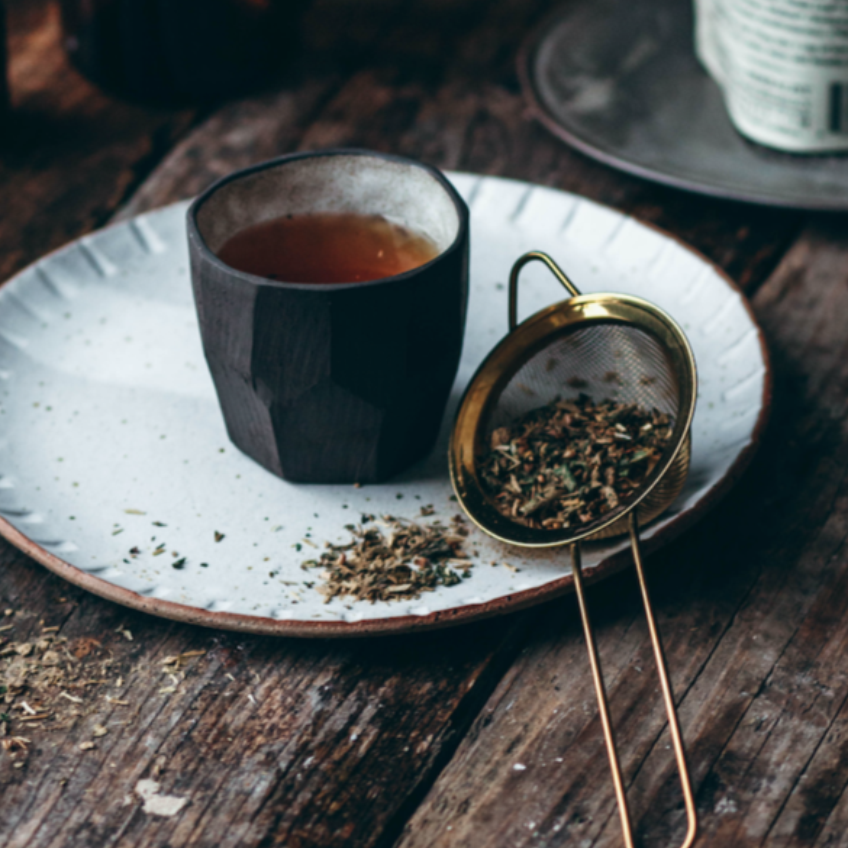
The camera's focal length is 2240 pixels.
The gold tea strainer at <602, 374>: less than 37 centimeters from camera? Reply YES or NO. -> NO
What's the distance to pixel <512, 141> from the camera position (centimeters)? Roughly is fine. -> The camera is 82 centimeters from pixel <512, 141>.
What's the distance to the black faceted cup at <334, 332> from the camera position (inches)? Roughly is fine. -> Roughly 23 inches from the viewpoint.
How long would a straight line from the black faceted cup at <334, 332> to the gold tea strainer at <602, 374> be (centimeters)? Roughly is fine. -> Roughly 9 centimeters.
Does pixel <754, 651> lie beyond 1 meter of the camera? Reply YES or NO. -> NO
